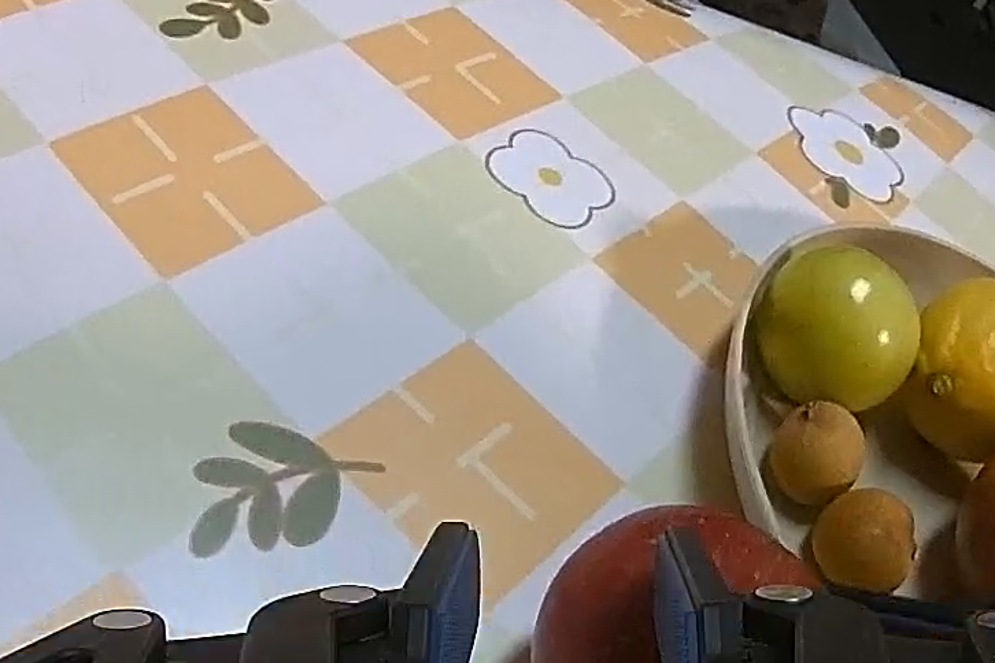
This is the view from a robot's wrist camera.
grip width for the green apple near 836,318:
46 mm
